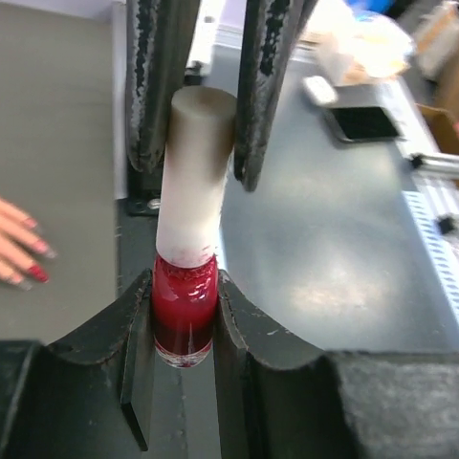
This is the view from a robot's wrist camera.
Input: Any idea how wide the small polish bottle at (203, 112) is?
Output: 1.5cm
Input: At what distance from the camera does the small polish bottle at (203, 112) appear?
Output: 7.1cm
